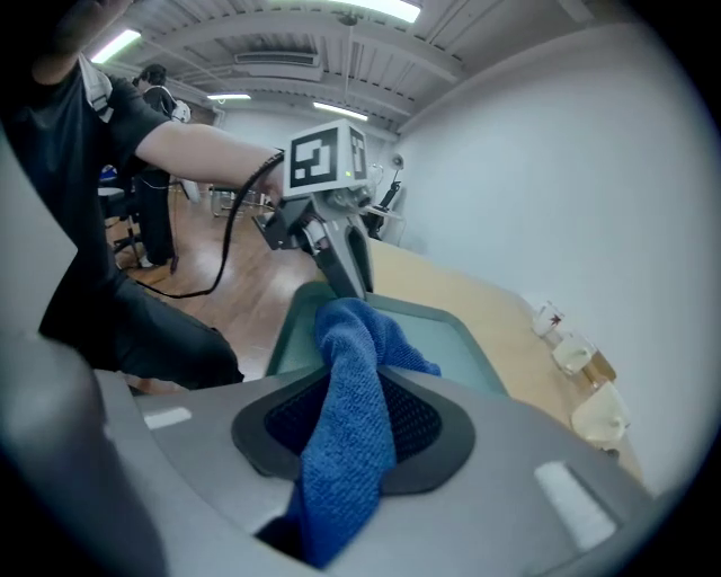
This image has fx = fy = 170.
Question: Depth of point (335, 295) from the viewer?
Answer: 20.7 centimeters, roughly.

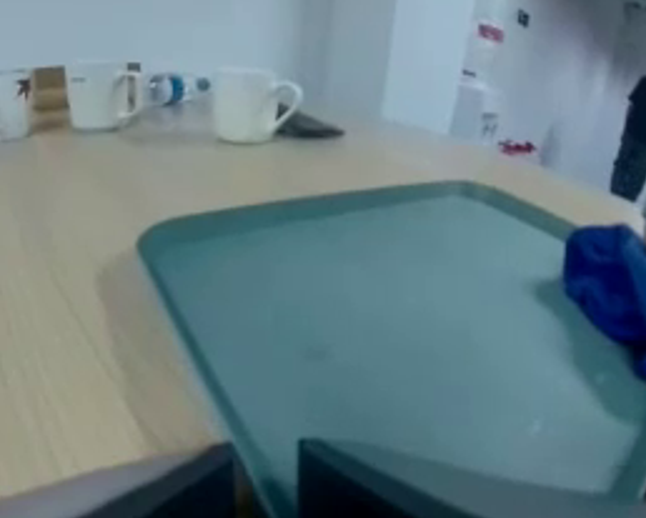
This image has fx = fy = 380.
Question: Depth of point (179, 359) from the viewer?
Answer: 14.6 centimeters, roughly.

